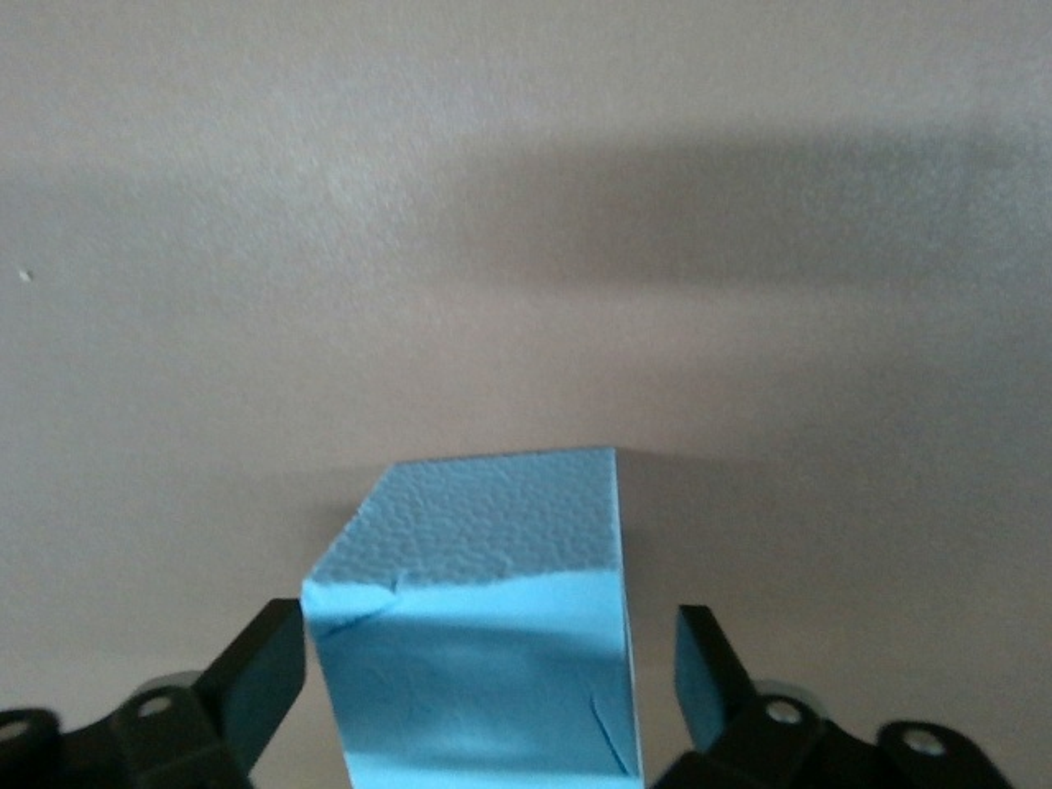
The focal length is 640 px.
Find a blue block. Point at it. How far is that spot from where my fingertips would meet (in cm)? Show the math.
Where the fingertips would meet: at (491, 642), depth ≈ 16.4 cm
Blue block: at (466, 600), depth ≈ 11.3 cm
Ahead = object depth − fingertip depth = 11.3 − 16.4 = -5.1 cm
Right of the fingertips ≈ -0.1 cm
Down from the fingertips ≈ -2.7 cm
Distance = √(ahead² + right² + down²) = √((-5.1)² + (-0.1)² + (-2.7)²) = 5.8 cm
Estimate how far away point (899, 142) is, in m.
0.139
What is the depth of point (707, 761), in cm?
8.6
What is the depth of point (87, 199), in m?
0.156
